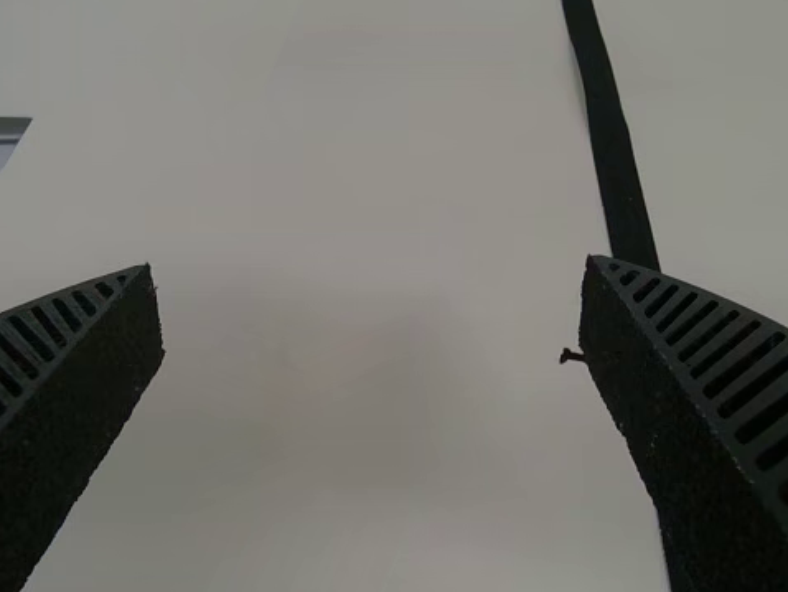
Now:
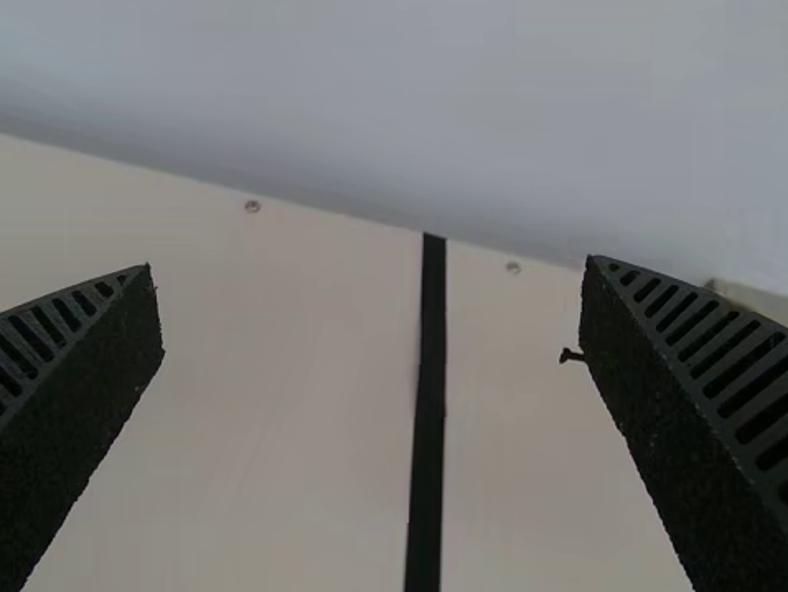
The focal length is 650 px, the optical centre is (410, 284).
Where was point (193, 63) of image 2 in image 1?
out of view
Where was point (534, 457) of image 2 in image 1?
[752, 163]
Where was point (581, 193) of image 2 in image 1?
out of view
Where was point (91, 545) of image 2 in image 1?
[238, 303]
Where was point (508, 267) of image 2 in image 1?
out of view
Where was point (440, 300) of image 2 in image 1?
[590, 28]
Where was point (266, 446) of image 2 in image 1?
[416, 189]
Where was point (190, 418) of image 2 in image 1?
[323, 174]
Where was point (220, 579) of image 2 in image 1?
[391, 321]
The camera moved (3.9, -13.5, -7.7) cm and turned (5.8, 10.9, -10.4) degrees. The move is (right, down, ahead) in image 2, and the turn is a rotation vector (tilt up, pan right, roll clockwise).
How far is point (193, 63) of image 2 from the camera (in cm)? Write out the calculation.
In image 1: out of view, so can't triangulate
Estimated depth: about 57.4 cm
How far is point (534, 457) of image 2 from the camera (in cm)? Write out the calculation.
In image 1: (752, 163)
Lens distortion: small
Corrected for the turn = (752, 163) rotated by (-5.8, -10.9, 10.4) degrees = (614, 284)
Disparity in y = 284 - 457 = -173 px
Pixels from centre = 284 - 284 = 0 px
Depth = (focal length * move down - pixels from centre * move ahead) / disparity = (650 * (-13.5) - 0 * (-7.7)) / (-173) = (-8775 - 0) / (-173) = -8775 / (-173) = 50.7 cm
